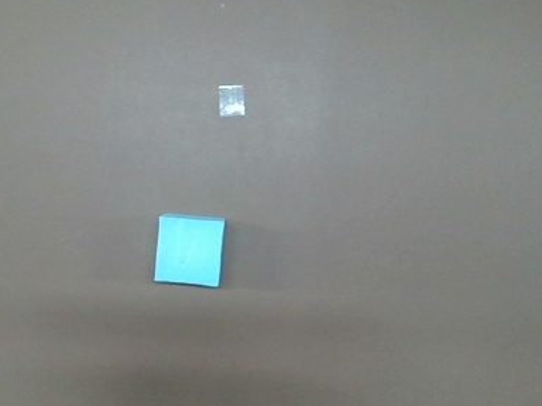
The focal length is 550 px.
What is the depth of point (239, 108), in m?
0.54
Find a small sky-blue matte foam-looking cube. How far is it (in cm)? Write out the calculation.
Position in the image: (188, 247)
Edges: (186, 282), (193, 216)
Size in pixels = √((193 − 186)² + (282 − 216)²) = 66 px
True size ≈ 6.3 cm
Distance from the camera = focal length × true size ÷ size in pixels = 550 × 6.3 ÷ 66 = 52.5 cm
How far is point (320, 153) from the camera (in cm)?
54.2
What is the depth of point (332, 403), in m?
0.57
